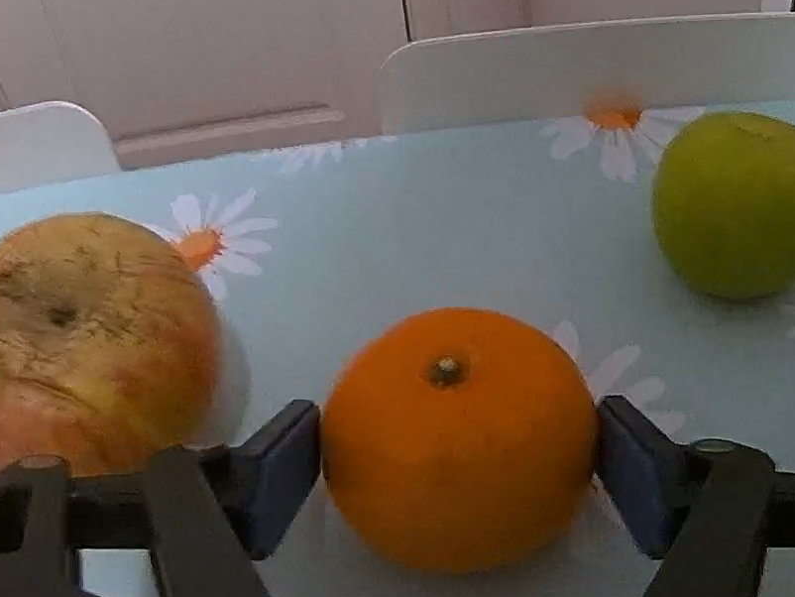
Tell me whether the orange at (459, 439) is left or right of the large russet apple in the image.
right
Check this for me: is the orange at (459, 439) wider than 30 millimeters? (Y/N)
Y
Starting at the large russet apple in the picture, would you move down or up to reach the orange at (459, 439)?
down
